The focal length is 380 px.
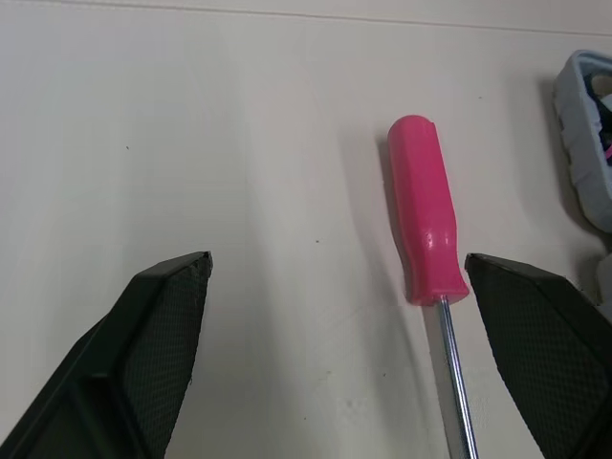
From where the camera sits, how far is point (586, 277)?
0.533 feet

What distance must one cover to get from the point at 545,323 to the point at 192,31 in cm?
20.4

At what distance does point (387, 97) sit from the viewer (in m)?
0.195

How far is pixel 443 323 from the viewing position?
0.461 ft

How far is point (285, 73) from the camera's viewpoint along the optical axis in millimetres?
192

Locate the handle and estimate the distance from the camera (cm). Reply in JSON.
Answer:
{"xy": [426, 229], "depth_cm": 15.0}

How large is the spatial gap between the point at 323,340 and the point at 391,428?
3.6 cm

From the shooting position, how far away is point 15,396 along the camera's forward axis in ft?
0.345

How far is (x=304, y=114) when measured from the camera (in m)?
0.180

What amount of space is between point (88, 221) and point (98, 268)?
2.0 centimetres

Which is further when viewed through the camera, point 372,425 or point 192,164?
point 192,164

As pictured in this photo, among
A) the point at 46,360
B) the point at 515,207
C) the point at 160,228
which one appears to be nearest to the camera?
the point at 46,360

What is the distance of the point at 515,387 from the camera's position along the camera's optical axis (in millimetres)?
79

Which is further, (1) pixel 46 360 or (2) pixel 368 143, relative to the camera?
(2) pixel 368 143

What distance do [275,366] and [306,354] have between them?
0.037 ft

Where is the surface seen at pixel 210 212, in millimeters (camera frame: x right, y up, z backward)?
(-38, 7, -146)

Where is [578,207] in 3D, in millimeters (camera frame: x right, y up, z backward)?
(130, 12, -181)

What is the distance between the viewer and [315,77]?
19.4 cm
